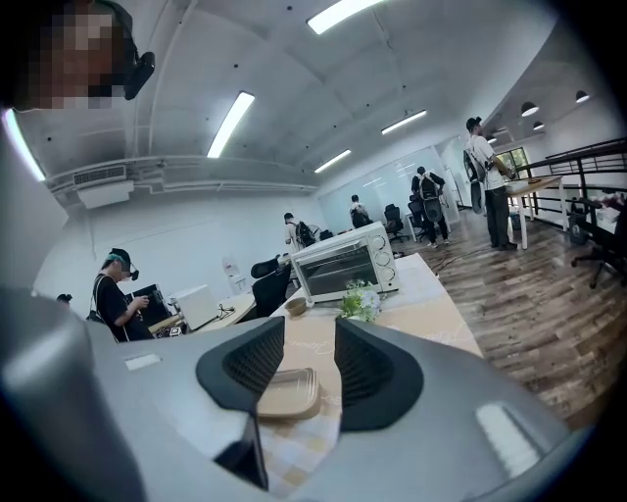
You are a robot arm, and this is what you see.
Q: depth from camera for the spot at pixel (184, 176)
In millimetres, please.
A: 2385 millimetres
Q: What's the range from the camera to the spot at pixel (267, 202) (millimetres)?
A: 4091 millimetres
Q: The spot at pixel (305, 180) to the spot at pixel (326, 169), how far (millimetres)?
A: 895 millimetres
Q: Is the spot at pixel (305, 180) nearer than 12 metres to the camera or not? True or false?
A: True
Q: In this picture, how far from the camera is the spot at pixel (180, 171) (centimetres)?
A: 231.0 centimetres
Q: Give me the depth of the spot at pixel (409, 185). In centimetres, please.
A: 362.0 centimetres
